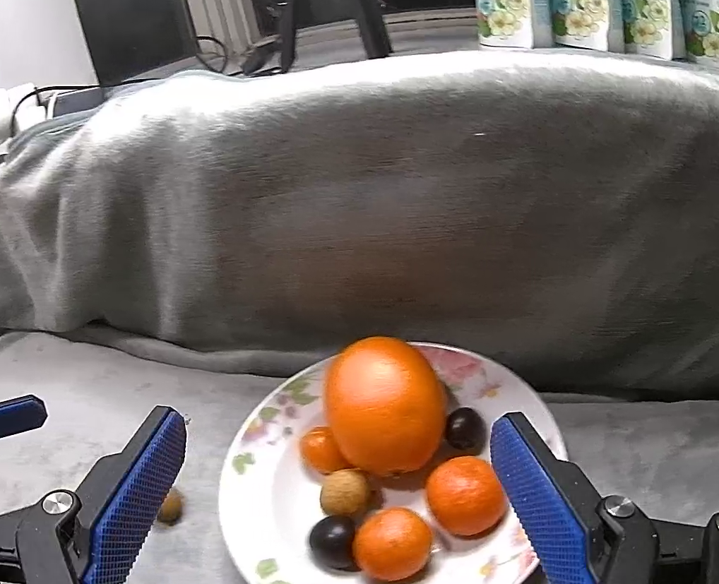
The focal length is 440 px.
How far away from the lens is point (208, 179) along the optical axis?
22.2 centimetres

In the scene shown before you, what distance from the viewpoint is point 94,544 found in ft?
0.192

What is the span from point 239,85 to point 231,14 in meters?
0.858

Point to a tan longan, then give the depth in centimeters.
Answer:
(344, 491), 20.2 centimeters

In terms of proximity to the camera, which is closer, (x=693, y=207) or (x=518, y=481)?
(x=518, y=481)

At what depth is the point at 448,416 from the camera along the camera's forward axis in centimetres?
23.1

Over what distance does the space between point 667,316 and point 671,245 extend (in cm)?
4.6

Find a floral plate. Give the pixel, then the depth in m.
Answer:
(253, 558), 0.176 m

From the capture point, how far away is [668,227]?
0.172 m

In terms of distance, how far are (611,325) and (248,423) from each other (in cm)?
21.7

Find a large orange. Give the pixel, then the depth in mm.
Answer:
(383, 407), 203 mm

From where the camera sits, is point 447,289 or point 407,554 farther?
point 447,289

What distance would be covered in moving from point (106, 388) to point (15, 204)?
0.182m

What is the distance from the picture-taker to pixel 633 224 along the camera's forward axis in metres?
0.179

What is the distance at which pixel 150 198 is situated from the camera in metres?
0.261

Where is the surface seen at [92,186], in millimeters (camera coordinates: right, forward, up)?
(-189, 261, 76)

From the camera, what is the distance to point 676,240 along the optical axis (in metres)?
0.174

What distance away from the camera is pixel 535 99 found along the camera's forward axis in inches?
6.47

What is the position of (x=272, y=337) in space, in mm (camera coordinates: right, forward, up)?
(-62, 307, -33)

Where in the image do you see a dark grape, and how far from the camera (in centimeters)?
(332, 542), 18.1 centimeters

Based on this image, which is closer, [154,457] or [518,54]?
[154,457]
